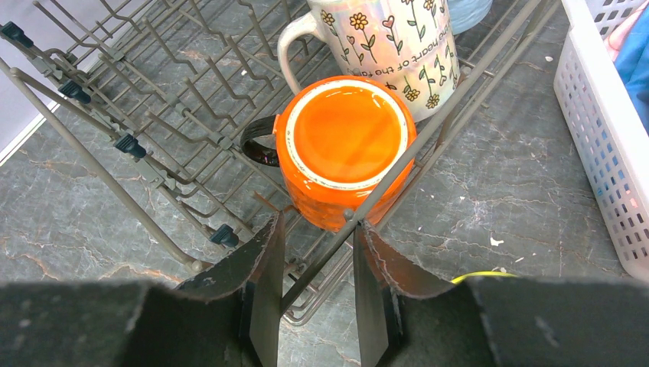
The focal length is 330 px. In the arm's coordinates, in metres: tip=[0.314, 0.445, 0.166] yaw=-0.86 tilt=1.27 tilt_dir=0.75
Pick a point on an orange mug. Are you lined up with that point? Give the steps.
Orange mug: at (344, 130)
Going straight down, the gripper lands at: (343, 268)
Error right in the image ≈ 0.012 m
Error up in the image ≈ 0.064 m
Image right, in the arm's axes = (cos(yaw), sin(yaw)) = (cos(-0.86), sin(-0.86)) = (0.652, -0.758)
Image up, in the arm's axes = (-sin(yaw), cos(yaw)) = (0.758, 0.652)
Move = error right · image right + error up · image up = 0.012 · (0.652, -0.758) + 0.064 · (0.758, 0.652) = (0.056, 0.033) m
Goal = tip + move = (0.314, 0.445) + (0.056, 0.033) = (0.370, 0.478) m
Length of the move = √(0.056² + 0.033²) = 0.065 m
Lined up (within 0.02 m)? 0.065 ≥ 0.02, so no
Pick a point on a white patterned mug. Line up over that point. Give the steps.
White patterned mug: at (386, 36)
Going straight down, the gripper lands at: (343, 268)
Error right in the image ≈ 0.040 m
Error up in the image ≈ 0.128 m
Image right, in the arm's axes = (cos(yaw), sin(yaw)) = (cos(-0.86), sin(-0.86)) = (0.652, -0.758)
Image up, in the arm's axes = (-sin(yaw), cos(yaw)) = (0.758, 0.652)
Move = error right · image right + error up · image up = 0.040 · (0.652, -0.758) + 0.128 · (0.758, 0.652) = (0.123, 0.053) m
Goal = tip + move = (0.314, 0.445) + (0.123, 0.053) = (0.437, 0.498) m
Length of the move = √(0.123² + 0.053²) = 0.134 m
Lined up to begin with (within 0.02 m)? 0.134 ≥ 0.02, so no
